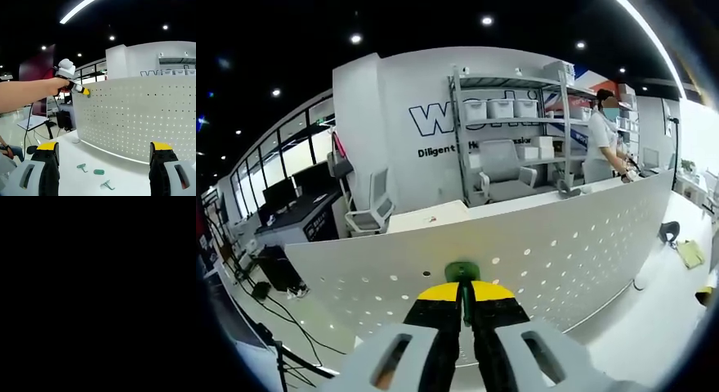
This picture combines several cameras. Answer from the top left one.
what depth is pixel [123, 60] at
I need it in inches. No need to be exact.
About 98 in
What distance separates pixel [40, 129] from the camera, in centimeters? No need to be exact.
About 248 cm
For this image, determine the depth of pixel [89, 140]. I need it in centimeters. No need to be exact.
About 50 cm
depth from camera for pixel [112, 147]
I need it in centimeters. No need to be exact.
About 39 cm
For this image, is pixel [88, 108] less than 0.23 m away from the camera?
No
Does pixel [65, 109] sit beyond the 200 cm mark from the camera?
Yes
